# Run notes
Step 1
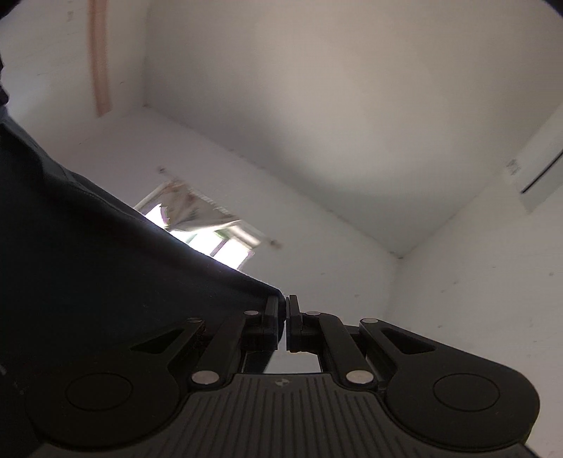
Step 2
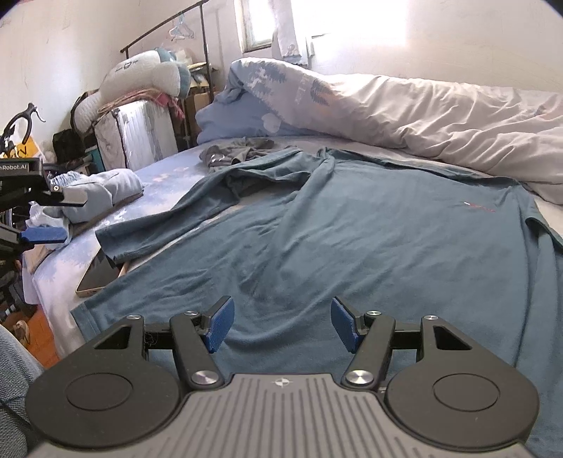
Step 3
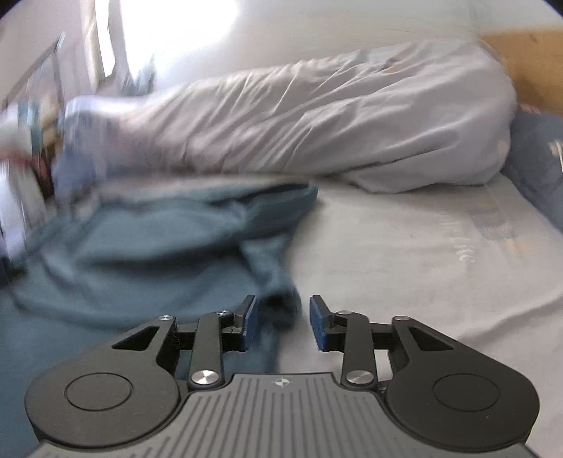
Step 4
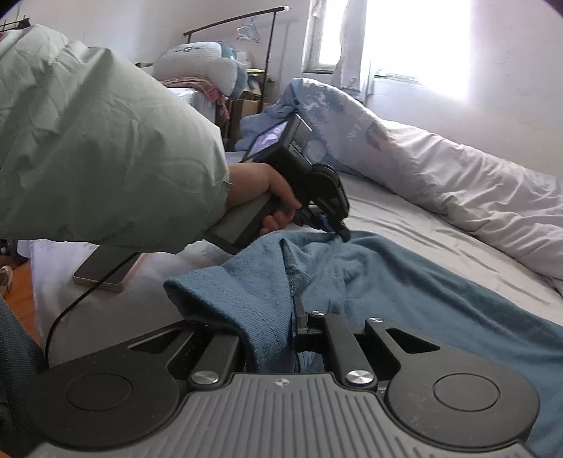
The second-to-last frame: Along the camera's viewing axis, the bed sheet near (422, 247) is 0.25 m out.
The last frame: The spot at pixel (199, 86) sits 1.11 m from the camera.
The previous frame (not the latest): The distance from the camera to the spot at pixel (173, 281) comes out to 0.26 m.
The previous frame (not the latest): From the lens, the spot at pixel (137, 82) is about 0.99 m away.
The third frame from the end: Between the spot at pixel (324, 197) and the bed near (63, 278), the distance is 0.46 m.
